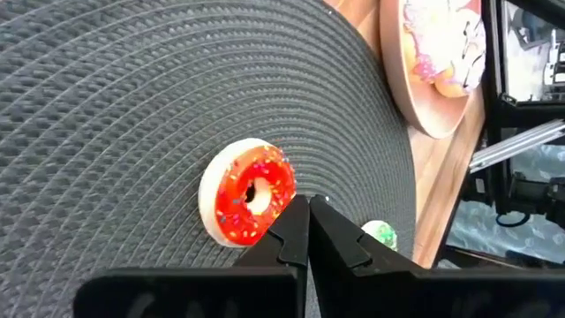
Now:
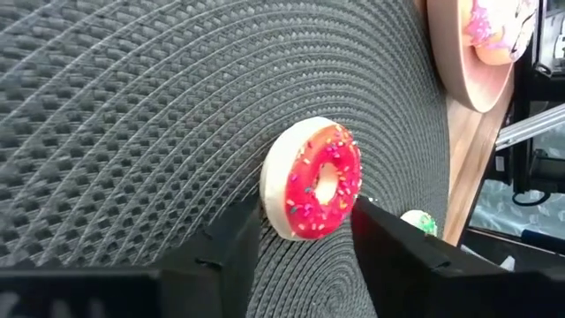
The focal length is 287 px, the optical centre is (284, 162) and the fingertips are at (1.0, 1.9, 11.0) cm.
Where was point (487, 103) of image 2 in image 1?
[446, 130]
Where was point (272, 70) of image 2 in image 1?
[226, 97]
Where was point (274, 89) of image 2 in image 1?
[229, 113]
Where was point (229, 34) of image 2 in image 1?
[188, 71]
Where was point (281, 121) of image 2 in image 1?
[235, 138]
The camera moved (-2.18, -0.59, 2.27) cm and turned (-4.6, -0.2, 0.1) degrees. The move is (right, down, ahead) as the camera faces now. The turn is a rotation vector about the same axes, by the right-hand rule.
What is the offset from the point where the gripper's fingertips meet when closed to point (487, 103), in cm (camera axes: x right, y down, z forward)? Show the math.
In image 1: (446, 130)
Lens distortion: small
Without the rotation = (446, 130) rotated by (4.6, 0.2, -0.1) degrees = (449, 106)
Disparity in x = 449 - 487 = -38 px
Pixels from centre = 449 - 284 = 165 px
Depth = (focal length * move right - pixels from centre * move ahead) / disparity = (287 * (-2.18) - 165 * 2.27) / (-38) = (-625.66 - 374.55) / (-38) = -1000.21 / (-38) = 26.3 cm
Right of the camera: about 18.9 cm
Down from the camera: about -5.4 cm
Offset = (right, down, depth) - fingertips = (18.9, -5.4, 26.3) - (1.0, 1.9, 11.0) = (17.9, -7.3, 15.3) cm
If I closed now, would that point be between the fingertips? no
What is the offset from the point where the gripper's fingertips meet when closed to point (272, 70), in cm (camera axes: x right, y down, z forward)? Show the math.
In image 1: (226, 97)
Lens distortion: small
Without the rotation = (226, 97) rotated by (4.6, 0.2, -0.1) degrees = (226, 72)
Disparity in x = 226 - 272 = -46 px
Pixels from centre = 226 - 284 = -58 px
Depth = (focal length * move right - pixels from centre * move ahead) / disparity = (287 * (-2.18) - (-58) * 2.27) / (-46) = (-625.66 - (-131.66)) / (-46) = -494 / (-46) = 10.7 cm
Right of the camera = (x - centre x) * depth / focal length = (272 - 284) * 10.7 / 287 = -0.4 cm
Down from the camera = (y - centre y) * depth / focal length = (70 - 162) * 10.7 / 287 = -3.4 cm
Offset = (right, down, depth) - fingertips = (-0.4, -3.4, 10.7) - (1.0, 1.9, 11.0) = (-1.4, -5.3, -0.3) cm
If I closed now, would that point be between the fingertips? no
